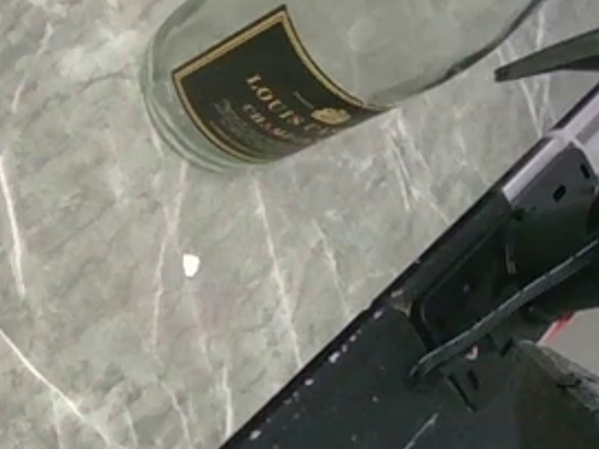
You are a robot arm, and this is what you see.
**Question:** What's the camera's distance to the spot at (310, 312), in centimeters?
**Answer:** 47 cm

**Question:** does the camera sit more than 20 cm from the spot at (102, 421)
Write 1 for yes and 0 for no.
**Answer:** 1

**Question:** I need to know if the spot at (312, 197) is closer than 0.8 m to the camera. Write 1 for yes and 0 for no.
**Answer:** 1

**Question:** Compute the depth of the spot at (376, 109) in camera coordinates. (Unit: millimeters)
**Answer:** 351 mm

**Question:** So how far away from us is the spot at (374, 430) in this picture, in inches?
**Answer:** 19 in

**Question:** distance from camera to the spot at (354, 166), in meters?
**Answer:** 0.51 m

